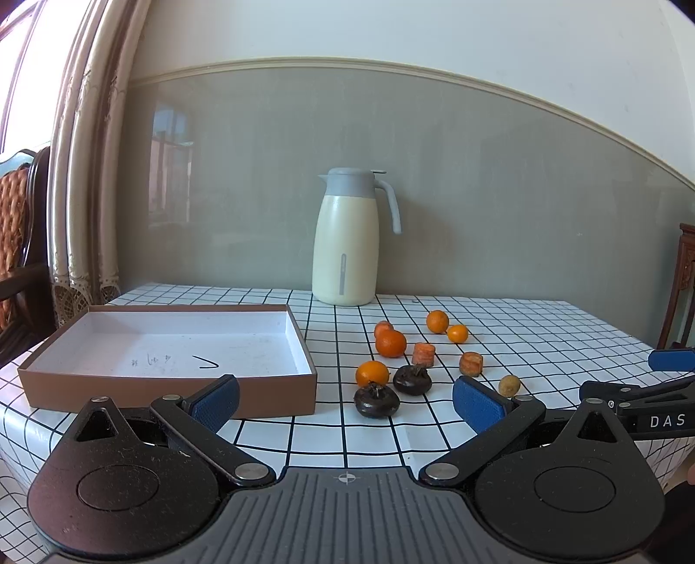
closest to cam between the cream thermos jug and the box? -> the box
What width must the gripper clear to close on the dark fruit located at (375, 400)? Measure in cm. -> 4.5 centimeters
